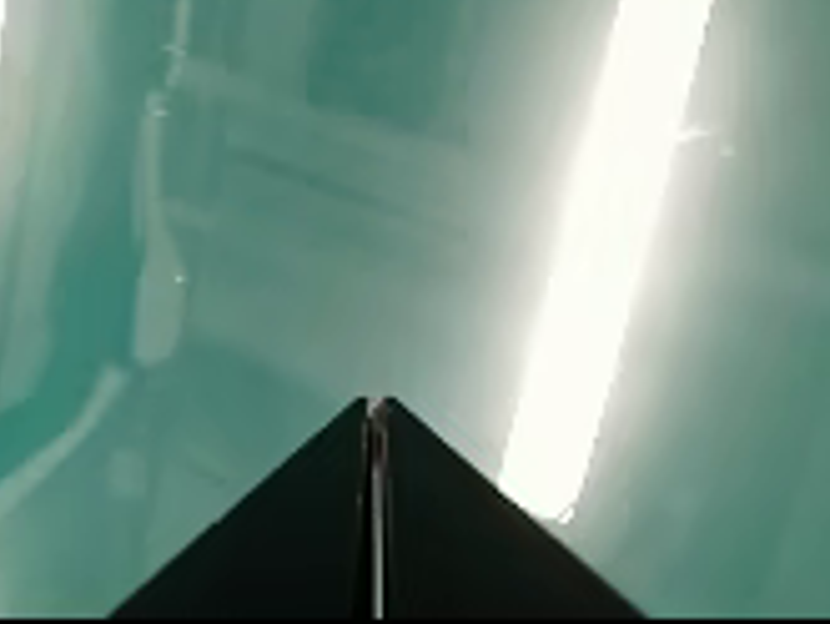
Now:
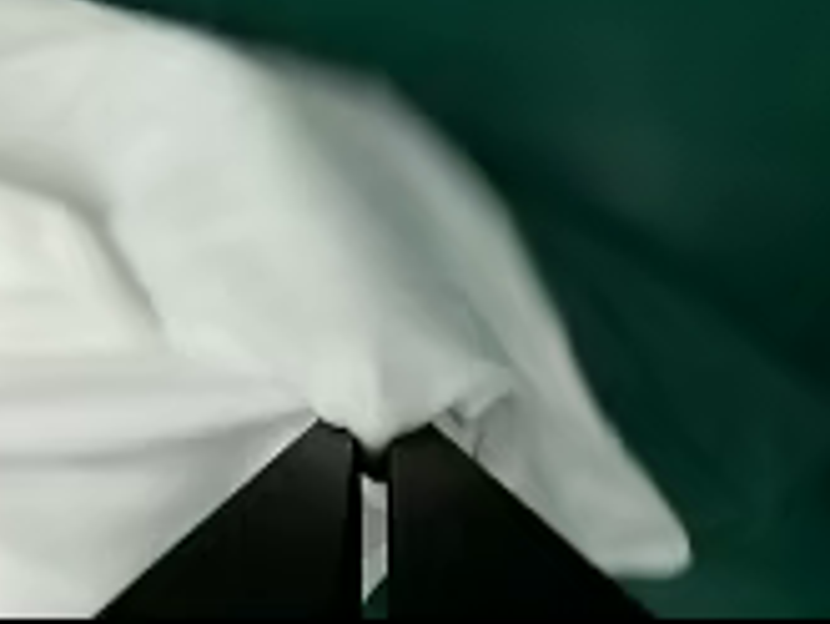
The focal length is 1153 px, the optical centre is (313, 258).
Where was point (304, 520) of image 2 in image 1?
on the gripper
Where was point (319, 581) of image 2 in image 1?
on the gripper
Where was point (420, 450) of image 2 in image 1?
on the gripper
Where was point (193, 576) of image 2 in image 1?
on the gripper
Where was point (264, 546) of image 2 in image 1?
on the gripper
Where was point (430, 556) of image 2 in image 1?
on the gripper
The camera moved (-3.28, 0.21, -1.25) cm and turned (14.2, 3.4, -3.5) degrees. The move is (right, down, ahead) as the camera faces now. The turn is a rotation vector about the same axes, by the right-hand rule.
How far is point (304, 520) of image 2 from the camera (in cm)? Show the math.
Match in image 1: it moves with the camera, so can't triangulate
Depth ≈ 12.3 cm
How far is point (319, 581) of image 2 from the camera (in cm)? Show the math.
Match in image 1: it moves with the camera, so can't triangulate
Depth ≈ 11.0 cm
